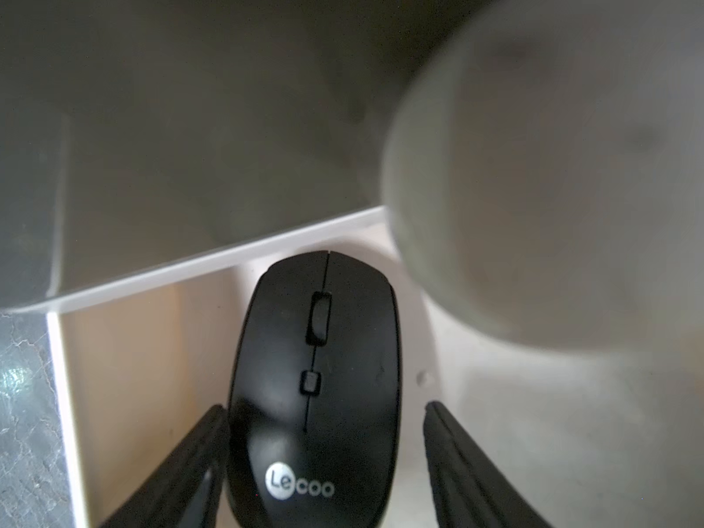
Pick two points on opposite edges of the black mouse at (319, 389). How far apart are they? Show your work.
True span ≈ 5.3 cm
Opposite edges: (231, 388), (400, 391)
Span in the image = sqrt((400 - 231)^2 + (391 - 388)^2) = 169 px
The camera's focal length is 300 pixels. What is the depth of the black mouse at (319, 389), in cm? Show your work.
Depth = focal length * true span / span in the image = 300 * 5.3 / 169 = 9.4 cm
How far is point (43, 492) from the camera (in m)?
0.19
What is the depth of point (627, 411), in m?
0.11
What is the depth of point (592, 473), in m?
0.10
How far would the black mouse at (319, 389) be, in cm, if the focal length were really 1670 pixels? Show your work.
Depth = focal length * true span / span in the image = 1670 * 5.3 / 169 = 52.4 cm
